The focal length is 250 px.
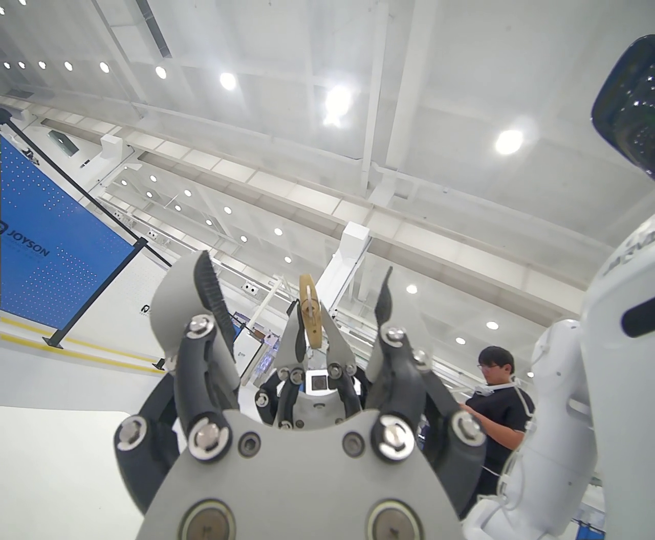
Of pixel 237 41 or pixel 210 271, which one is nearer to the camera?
pixel 210 271

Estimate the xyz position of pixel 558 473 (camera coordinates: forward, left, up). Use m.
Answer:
(0.325, -0.381, -0.308)

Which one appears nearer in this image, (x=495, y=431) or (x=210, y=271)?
(x=210, y=271)

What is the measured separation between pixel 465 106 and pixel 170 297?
11.815 feet

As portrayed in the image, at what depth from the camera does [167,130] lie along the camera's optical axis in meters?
5.87

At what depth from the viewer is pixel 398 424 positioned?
6.7 cm

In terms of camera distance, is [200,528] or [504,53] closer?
[200,528]

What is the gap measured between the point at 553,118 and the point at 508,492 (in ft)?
11.17

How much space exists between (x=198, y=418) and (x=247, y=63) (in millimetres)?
4825

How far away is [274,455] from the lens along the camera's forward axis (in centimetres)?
6.1

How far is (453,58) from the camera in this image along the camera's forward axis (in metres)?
2.33

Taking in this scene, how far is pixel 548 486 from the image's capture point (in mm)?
327

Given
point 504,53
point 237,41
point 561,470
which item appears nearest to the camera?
point 561,470

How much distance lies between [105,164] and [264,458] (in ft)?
27.06

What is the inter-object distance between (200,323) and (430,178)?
14.018 ft

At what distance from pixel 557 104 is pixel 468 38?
3.498 ft

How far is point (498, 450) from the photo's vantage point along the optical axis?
0.99m

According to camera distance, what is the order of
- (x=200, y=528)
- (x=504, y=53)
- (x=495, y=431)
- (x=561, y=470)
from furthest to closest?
(x=504, y=53)
(x=495, y=431)
(x=561, y=470)
(x=200, y=528)

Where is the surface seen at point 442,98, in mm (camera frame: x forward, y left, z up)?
(2665, -1521, 1985)

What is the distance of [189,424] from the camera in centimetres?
6.8

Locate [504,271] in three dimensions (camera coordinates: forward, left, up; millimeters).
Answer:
(3548, -2928, 20)

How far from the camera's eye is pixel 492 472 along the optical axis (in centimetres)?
99.4

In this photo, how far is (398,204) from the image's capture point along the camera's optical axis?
4177 millimetres
